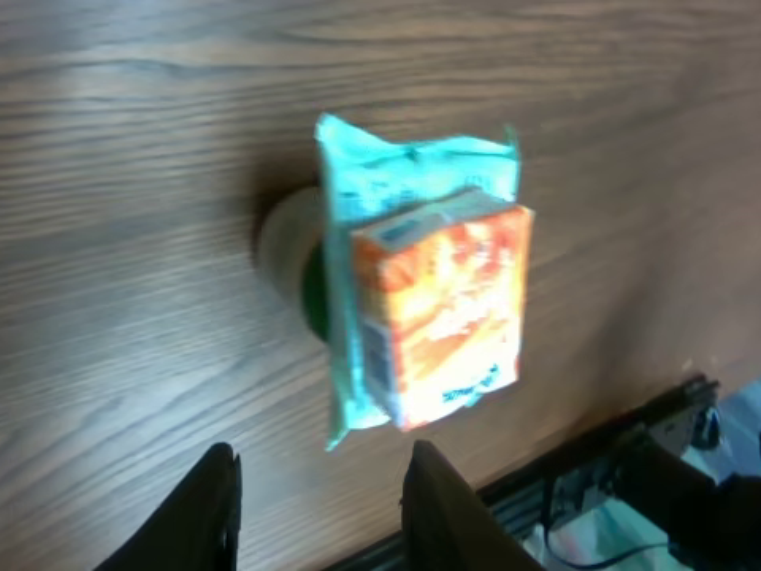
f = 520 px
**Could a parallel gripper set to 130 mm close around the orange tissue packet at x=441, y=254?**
Yes

